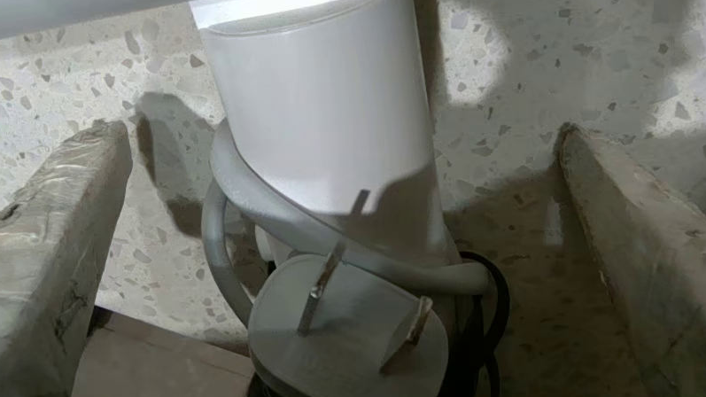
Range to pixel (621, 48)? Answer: That's 0.119 meters.
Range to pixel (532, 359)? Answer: That's 0.161 meters.
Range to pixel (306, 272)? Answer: That's 0.105 meters.
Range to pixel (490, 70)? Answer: That's 0.123 meters.
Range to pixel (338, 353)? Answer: That's 0.100 meters.
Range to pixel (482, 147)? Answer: That's 0.131 meters.
